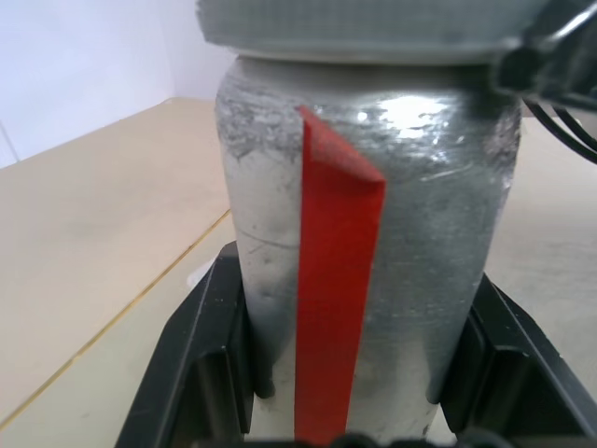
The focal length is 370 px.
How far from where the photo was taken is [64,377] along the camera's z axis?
233 millimetres

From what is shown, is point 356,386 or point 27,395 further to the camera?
point 27,395

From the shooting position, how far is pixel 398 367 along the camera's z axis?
6.1 cm

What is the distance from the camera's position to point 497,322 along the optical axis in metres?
0.062

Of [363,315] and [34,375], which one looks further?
[34,375]

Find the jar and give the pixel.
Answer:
(364, 242)

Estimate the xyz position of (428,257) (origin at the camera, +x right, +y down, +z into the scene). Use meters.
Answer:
(0.019, 0.005, 0.053)

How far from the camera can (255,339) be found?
0.217 feet

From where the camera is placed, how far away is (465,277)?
0.056 metres

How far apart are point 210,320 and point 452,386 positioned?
0.152 feet

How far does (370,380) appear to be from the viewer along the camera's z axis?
0.062 m

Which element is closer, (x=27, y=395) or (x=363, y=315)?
(x=363, y=315)

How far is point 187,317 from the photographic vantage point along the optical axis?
63 millimetres

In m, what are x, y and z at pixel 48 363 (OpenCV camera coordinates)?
(-0.167, 0.092, 0.242)

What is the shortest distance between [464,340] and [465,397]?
0.034ft

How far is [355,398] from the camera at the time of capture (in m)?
0.064

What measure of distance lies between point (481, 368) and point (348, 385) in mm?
22

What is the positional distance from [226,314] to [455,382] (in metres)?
0.044
